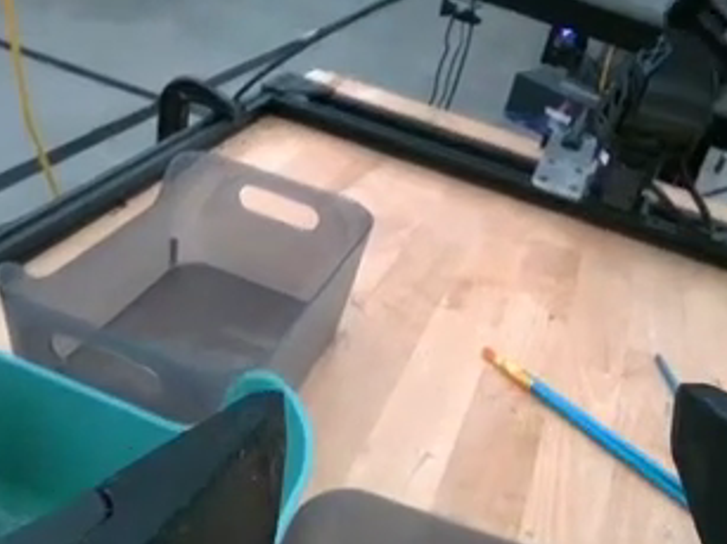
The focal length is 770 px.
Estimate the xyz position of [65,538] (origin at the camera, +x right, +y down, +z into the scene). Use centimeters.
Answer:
(-2.5, 2.2, 6.5)

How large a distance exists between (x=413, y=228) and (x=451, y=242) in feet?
0.11

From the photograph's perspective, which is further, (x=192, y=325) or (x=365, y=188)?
(x=365, y=188)

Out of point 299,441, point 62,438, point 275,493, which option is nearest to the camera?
point 275,493

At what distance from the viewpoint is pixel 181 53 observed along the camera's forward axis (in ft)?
10.94

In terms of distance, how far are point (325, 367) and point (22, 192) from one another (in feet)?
6.62

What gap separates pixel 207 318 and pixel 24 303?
152 mm

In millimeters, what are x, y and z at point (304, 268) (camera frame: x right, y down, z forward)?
(-39, -2, 517)

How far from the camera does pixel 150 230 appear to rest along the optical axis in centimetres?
49.4

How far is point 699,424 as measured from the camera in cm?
9.6

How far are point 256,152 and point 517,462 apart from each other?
1.324 feet

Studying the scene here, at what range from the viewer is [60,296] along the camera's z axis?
0.42 meters

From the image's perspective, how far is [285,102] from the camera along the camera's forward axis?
78.9cm

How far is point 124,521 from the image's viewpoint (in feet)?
0.22

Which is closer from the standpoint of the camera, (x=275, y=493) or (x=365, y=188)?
(x=275, y=493)

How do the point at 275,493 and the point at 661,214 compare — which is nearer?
the point at 275,493

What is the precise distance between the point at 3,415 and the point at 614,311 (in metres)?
0.44

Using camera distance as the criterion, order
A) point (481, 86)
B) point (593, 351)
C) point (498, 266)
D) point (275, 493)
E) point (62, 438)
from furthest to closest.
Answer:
point (481, 86), point (498, 266), point (593, 351), point (62, 438), point (275, 493)

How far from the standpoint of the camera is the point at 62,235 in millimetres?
532

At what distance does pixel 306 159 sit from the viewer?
724mm

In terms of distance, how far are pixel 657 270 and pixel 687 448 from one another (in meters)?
0.62

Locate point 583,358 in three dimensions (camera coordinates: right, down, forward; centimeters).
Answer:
(15.7, 6.2, 53.8)

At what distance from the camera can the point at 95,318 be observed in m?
0.46
